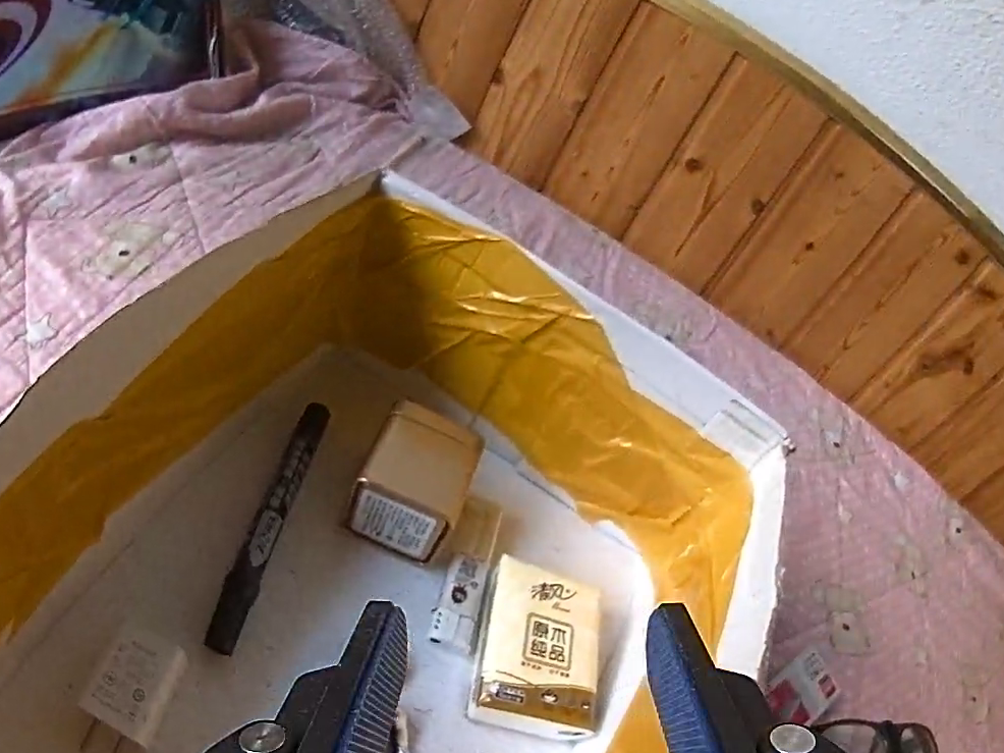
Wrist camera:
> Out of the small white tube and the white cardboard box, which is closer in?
the white cardboard box
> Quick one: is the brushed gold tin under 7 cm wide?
yep
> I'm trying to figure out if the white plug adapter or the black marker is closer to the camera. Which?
the white plug adapter
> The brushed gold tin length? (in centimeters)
6.5 cm
